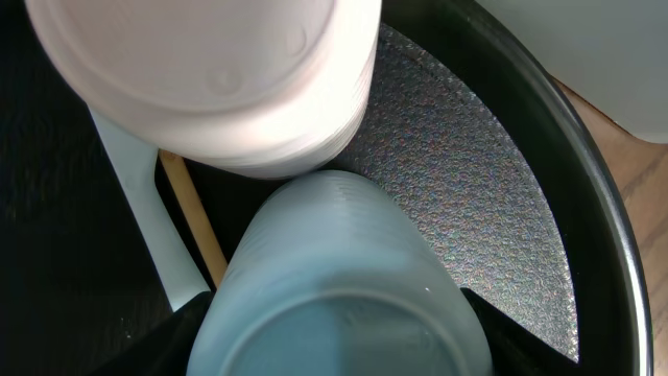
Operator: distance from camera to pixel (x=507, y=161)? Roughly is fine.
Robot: 6 inches
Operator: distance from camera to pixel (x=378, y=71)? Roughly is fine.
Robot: 5 inches
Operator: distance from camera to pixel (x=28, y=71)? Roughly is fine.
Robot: 5 inches
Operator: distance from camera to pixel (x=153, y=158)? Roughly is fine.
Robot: 5 inches
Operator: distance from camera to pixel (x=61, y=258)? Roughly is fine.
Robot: 5 inches
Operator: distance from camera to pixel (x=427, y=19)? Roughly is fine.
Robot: 5 inches
